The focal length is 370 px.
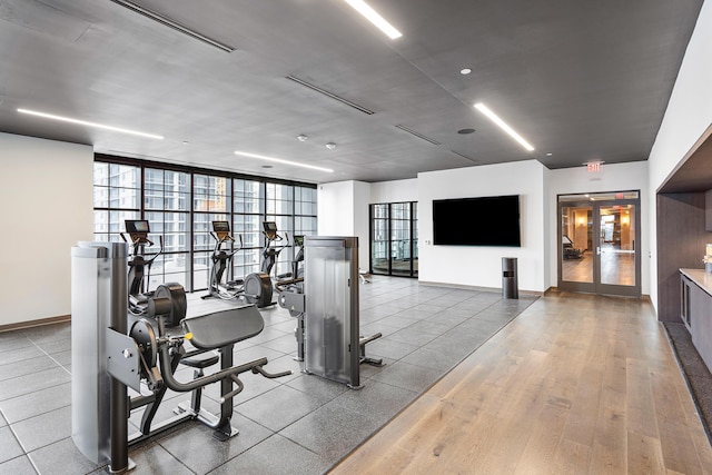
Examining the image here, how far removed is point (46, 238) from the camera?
19.4 feet

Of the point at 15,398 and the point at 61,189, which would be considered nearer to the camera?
the point at 15,398

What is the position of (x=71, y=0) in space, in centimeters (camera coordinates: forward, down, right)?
(247, -157, -188)

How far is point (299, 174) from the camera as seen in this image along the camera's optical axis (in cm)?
988

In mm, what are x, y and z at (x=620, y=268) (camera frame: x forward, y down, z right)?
(7934, 663, 5627)

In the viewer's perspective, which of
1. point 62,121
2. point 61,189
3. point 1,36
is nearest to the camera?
point 1,36

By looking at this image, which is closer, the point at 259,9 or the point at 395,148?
the point at 259,9

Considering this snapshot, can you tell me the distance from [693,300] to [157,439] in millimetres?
5780

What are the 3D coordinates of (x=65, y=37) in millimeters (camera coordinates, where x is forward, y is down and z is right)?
(2924, -1572, -2283)

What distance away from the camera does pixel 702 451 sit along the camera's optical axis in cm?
244

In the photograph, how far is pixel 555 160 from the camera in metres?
7.77

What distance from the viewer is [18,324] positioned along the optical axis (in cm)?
564

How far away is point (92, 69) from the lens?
3.51 m

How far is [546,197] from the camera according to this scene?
8398 mm

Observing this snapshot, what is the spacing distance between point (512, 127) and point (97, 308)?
542 cm

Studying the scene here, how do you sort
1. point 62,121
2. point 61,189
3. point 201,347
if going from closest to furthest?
point 201,347 < point 62,121 < point 61,189

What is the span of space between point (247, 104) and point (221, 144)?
2.23 metres

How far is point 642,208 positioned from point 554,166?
6.18 ft

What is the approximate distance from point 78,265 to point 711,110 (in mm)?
4293

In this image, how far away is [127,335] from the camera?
226cm

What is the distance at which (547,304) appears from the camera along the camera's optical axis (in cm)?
712

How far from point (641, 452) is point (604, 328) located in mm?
3438

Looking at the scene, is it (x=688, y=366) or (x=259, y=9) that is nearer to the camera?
(x=259, y=9)
